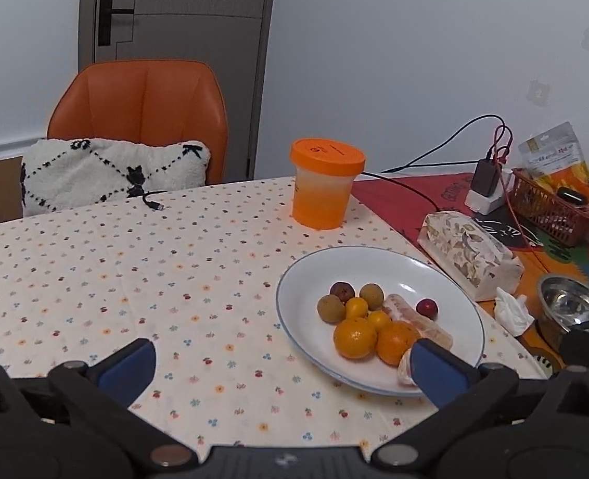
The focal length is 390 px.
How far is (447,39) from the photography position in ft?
2.946

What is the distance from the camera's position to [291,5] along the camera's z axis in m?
1.453

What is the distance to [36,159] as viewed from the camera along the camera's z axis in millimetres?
736

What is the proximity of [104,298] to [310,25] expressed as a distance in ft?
4.573

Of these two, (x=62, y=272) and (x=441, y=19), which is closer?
(x=62, y=272)

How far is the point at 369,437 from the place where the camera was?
0.269m

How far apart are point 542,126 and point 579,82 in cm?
14.6

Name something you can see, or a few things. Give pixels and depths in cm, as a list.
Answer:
- orange-lidded tub [325,183]: 49.6 cm
- white plate [445,287]: 39.4 cm
- orange chair [138,105]: 88.8 cm

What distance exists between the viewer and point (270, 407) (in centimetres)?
28.3

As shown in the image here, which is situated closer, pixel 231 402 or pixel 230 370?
pixel 231 402

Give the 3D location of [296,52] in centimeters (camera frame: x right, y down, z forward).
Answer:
(1.3, -78.4, 149.9)

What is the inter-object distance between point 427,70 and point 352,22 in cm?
38.5

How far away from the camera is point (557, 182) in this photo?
0.662 meters

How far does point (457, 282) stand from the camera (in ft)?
1.486

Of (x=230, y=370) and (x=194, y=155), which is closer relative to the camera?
(x=230, y=370)

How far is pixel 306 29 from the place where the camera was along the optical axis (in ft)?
4.623

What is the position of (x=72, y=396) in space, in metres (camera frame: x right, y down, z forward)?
(-0.050, 0.035, 0.072)

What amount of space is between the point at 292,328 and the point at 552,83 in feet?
2.642
